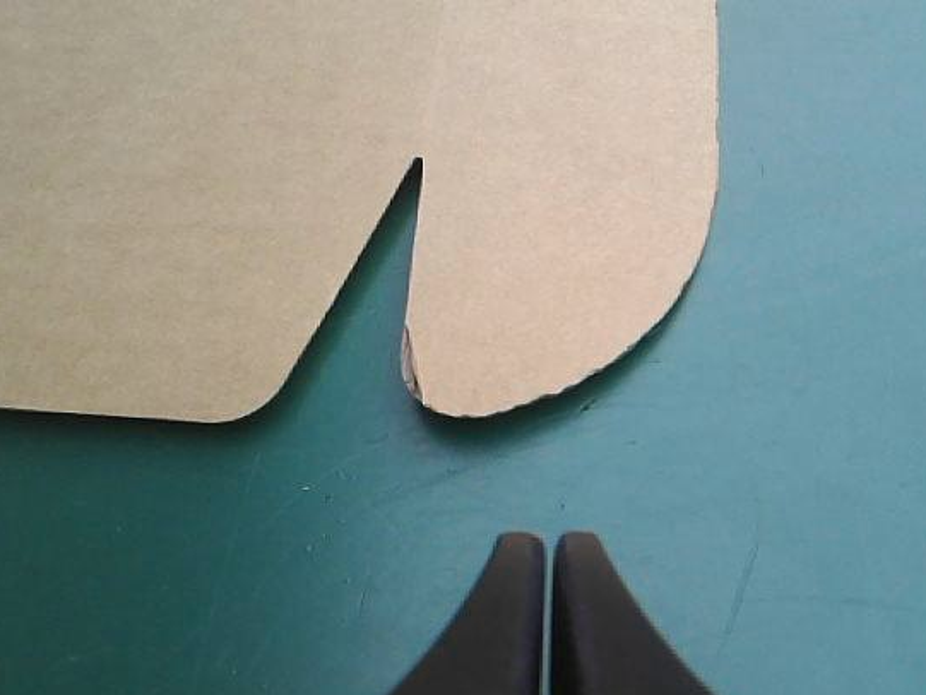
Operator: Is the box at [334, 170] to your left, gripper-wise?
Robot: Yes.
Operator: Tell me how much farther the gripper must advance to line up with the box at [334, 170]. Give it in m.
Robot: 0.149
